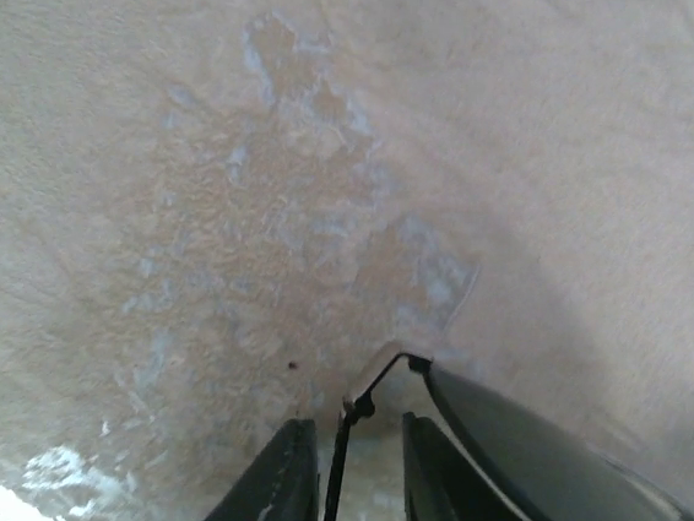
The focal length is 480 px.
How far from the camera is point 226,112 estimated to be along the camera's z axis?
0.322ft

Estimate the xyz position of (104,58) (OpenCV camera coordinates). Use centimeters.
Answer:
(-4.7, -3.9, 9.4)

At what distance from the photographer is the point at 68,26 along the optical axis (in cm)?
9.3

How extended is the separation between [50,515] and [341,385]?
0.197 ft

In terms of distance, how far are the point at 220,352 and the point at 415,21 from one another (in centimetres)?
8.3

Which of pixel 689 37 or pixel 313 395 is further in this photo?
pixel 689 37

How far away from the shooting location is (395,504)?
0.335 ft

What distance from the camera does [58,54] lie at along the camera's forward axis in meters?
0.092

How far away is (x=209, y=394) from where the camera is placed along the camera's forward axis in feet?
0.313

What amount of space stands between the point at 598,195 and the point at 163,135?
99 mm

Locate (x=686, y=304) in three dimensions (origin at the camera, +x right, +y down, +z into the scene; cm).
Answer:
(8.6, 1.1, 11.9)

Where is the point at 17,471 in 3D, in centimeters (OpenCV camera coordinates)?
(-6.1, 3.9, 8.8)

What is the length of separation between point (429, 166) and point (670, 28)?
7.5 centimetres

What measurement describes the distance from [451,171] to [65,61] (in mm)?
81

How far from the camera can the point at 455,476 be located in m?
0.066

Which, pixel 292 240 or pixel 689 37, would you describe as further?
pixel 689 37

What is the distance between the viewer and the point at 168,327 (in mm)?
94

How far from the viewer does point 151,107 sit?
95mm

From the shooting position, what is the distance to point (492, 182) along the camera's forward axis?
109 millimetres

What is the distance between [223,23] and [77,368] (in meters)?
0.074
